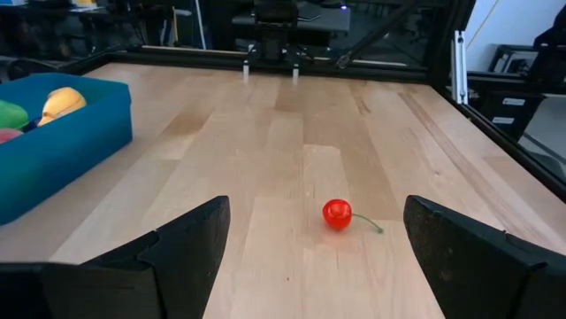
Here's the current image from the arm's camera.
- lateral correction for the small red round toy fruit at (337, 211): right
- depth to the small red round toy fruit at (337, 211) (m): 0.242
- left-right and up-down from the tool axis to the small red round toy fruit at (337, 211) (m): 0.033 right, 0.066 down
